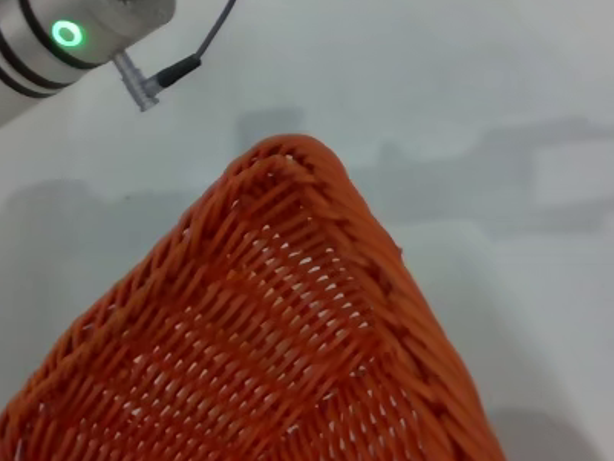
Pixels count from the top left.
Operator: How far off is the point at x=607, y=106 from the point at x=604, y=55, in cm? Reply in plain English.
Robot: The segment joining the point at x=604, y=55 and the point at x=607, y=106 has a length of 5.1 cm.
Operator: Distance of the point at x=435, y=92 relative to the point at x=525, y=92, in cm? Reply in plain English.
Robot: The 3D distance between the point at x=525, y=92 and the point at x=435, y=92 comes to 5.9 cm.
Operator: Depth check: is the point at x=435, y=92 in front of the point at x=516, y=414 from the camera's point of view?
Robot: No
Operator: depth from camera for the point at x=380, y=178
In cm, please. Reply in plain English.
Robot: Relative to the camera, the point at x=380, y=178 sits at a depth of 56.6 cm.
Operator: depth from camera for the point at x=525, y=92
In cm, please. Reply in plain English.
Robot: Looking through the camera, the point at x=525, y=92 is about 59.0 cm away.
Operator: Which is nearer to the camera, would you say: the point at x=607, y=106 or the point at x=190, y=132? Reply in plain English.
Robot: The nearer to the camera, of the point at x=607, y=106 and the point at x=190, y=132, is the point at x=607, y=106.
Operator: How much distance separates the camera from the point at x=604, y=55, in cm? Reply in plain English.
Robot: The camera is separated from the point at x=604, y=55 by 59.5 cm.
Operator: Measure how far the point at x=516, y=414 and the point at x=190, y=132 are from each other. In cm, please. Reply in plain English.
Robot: Taking depth into account, the point at x=516, y=414 and the point at x=190, y=132 are 32.8 cm apart.
